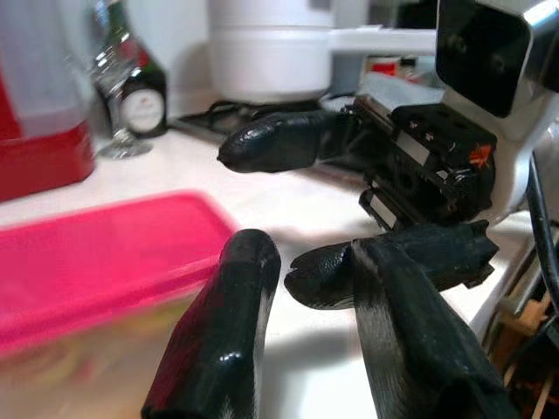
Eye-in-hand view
the spot at [530, 90] camera distance (inches)	4.8
which farther the spot at [448, 136] or the spot at [393, 178]	spot at [393, 178]
nearest to cam (the spot at [314, 381]|the spot at [385, 255])	spot at [385, 255]
spatial distance the spot at [15, 138] to the spot at [530, 90] (inches)	14.9
nearer of the spot at [15, 138] and the spot at [260, 122]	spot at [260, 122]
